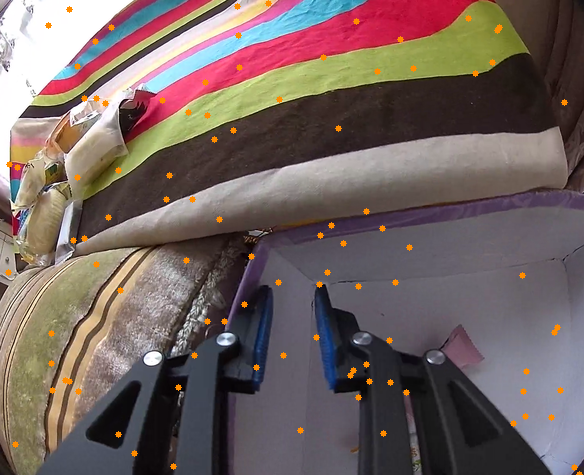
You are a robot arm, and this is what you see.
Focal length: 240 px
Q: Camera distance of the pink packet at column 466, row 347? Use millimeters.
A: 134mm
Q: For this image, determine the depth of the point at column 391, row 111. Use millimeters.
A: 91mm
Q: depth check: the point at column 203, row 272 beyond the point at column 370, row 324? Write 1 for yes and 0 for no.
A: 0
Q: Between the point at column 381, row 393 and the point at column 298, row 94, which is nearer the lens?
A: the point at column 381, row 393
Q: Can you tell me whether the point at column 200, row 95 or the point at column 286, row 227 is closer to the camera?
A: the point at column 286, row 227
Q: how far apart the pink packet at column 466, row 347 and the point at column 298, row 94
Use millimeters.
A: 204mm
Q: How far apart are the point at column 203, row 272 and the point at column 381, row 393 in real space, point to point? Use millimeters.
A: 94mm
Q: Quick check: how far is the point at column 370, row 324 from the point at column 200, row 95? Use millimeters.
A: 217mm
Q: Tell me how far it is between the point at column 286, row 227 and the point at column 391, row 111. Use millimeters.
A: 71mm
